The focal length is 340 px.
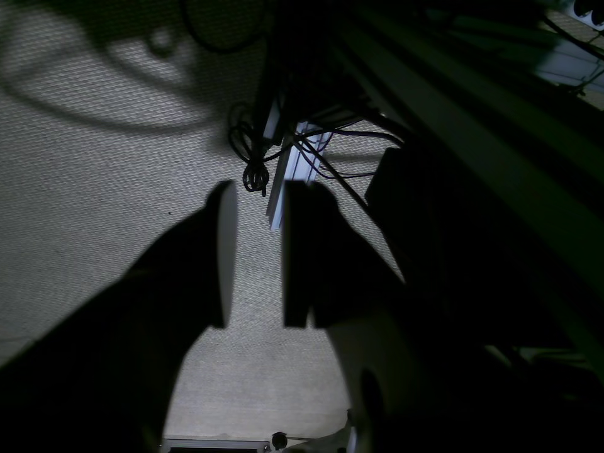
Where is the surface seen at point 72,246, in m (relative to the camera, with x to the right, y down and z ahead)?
(-0.415, 0.036, 0.578)

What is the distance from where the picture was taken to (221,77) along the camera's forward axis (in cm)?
44.1

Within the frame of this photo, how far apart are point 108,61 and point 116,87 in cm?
3.2

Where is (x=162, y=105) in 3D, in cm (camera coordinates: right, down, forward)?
(-19.2, -16.6, 45.3)

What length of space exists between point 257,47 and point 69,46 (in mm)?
233

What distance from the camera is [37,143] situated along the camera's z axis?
465mm

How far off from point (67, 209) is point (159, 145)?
207 mm

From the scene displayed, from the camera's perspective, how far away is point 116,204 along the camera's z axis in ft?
1.76

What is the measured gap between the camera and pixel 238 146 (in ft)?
1.64

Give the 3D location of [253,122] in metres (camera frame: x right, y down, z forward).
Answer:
(-0.070, -0.147, 0.481)

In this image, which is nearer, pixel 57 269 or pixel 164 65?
pixel 164 65

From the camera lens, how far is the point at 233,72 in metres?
0.44

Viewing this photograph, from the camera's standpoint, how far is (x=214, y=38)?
41.5 cm

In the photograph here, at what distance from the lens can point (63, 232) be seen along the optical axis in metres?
0.56

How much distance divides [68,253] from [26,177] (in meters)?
0.16

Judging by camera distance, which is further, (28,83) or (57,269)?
(57,269)

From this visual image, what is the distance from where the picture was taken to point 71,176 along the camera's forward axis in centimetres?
49.9

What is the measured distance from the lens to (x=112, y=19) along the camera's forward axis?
0.39 meters

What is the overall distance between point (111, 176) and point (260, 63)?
11.22 inches

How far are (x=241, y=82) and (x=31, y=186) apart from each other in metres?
0.38

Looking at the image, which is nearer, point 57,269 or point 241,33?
point 241,33
